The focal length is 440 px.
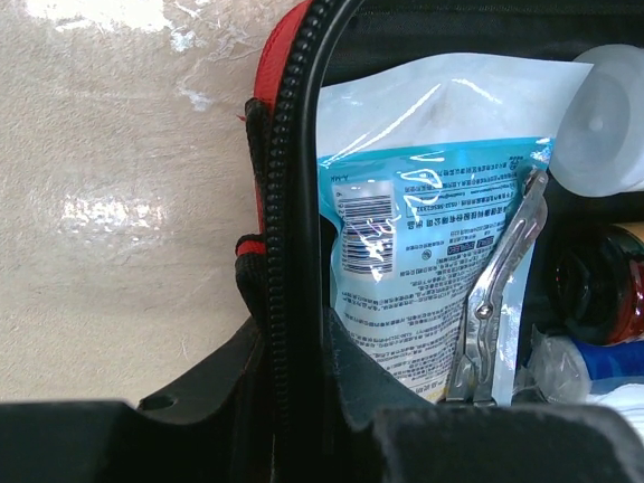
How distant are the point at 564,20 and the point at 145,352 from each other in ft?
0.63

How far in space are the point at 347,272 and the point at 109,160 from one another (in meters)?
0.09

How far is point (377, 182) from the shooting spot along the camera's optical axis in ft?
0.44

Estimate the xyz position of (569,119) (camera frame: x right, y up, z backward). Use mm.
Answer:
(83, 41, -145)

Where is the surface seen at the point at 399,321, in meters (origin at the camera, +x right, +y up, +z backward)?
(0.027, -0.028, -0.151)

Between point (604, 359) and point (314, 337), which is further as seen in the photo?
point (604, 359)

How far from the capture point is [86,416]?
0.03 m

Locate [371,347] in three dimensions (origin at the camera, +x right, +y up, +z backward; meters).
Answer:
(0.017, -0.037, -0.151)

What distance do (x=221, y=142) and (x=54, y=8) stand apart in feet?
0.20

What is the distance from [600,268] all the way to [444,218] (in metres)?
0.06

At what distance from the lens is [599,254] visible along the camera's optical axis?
154mm

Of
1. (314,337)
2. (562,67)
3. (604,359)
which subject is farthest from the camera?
(604,359)

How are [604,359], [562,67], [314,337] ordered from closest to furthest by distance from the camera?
[314,337]
[562,67]
[604,359]

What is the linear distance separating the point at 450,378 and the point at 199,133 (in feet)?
0.43

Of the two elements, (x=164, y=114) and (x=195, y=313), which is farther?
(x=195, y=313)

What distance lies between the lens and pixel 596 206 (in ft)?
0.56

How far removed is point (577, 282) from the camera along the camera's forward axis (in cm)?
16.3

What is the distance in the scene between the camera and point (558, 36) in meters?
0.14

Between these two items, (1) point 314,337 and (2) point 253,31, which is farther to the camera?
(2) point 253,31

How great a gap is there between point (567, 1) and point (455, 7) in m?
0.04

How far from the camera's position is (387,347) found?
0.15m

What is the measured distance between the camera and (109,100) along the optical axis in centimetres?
13.6

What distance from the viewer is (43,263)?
0.496ft
